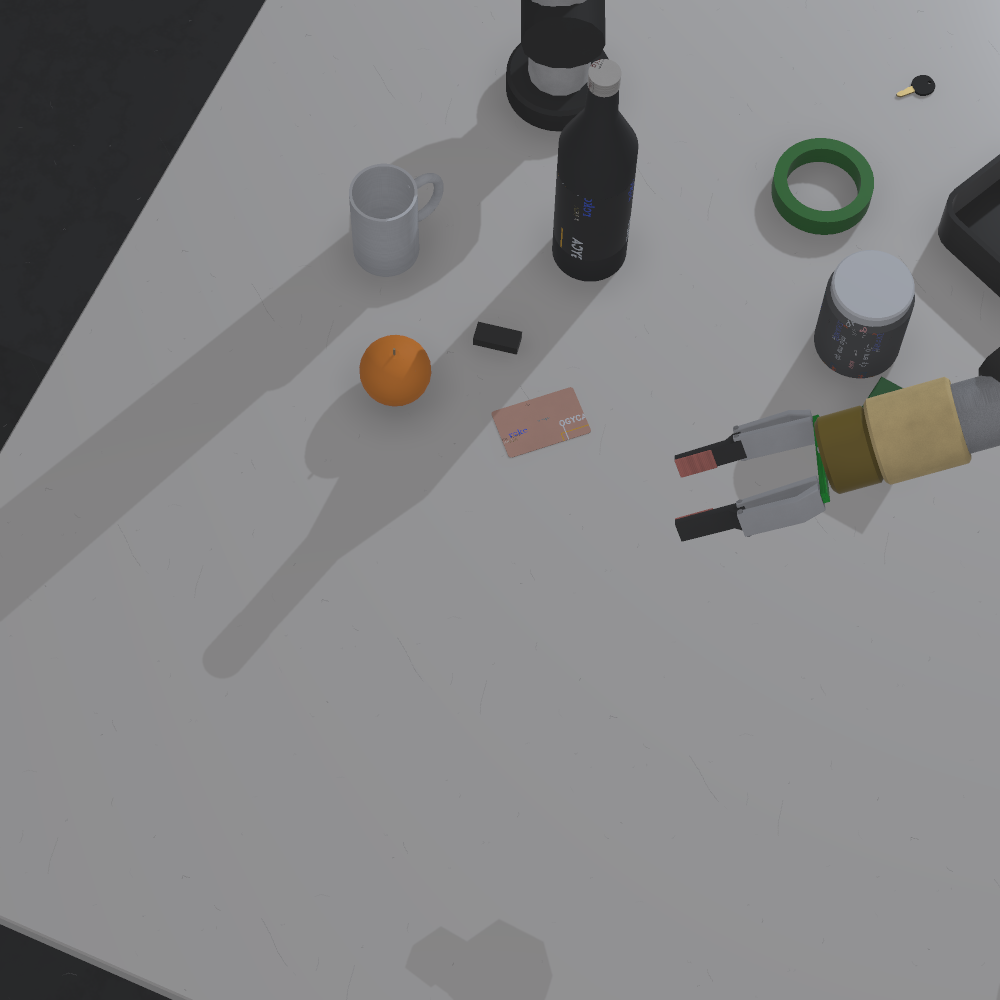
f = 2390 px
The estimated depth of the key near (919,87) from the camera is 8.3 ft.
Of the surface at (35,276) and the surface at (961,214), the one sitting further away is the surface at (35,276).
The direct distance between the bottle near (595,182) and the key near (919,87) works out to 1.5 ft.
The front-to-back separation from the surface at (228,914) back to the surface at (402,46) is 1.4 ft.
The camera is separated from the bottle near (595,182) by 7.4 ft.
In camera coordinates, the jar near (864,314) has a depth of 7.5 ft.
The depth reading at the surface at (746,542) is 7.5 ft.
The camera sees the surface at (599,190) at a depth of 7.4 ft.
